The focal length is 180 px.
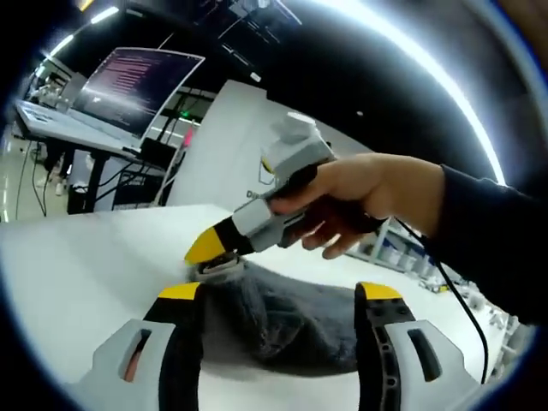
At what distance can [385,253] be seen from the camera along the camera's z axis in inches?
110.47

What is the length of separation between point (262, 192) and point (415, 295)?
249.9 centimetres

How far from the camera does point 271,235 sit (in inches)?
7.22

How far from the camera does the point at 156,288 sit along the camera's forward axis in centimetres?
15.0

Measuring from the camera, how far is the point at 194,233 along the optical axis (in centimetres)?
41.0

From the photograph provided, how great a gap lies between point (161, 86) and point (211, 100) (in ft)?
11.50

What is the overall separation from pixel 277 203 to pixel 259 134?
9.358 feet

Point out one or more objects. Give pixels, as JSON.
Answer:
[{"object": "white tabletop", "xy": [77, 265]}, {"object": "grey towel", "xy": [283, 318]}]

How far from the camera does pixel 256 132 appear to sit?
275.7 centimetres

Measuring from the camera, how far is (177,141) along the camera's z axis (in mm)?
2963

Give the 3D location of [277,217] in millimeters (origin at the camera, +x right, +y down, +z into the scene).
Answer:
(1, 13, 177)

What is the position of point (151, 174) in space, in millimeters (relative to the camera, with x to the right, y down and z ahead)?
(-1605, -393, 1909)

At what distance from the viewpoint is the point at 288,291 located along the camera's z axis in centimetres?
23.7

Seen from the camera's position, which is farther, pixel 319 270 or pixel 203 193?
pixel 203 193

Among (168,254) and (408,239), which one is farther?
(408,239)

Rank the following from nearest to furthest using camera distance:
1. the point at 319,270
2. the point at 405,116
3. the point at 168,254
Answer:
the point at 168,254
the point at 319,270
the point at 405,116

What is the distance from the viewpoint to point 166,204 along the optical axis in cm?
237.3

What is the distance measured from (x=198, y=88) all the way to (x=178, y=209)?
361.2cm
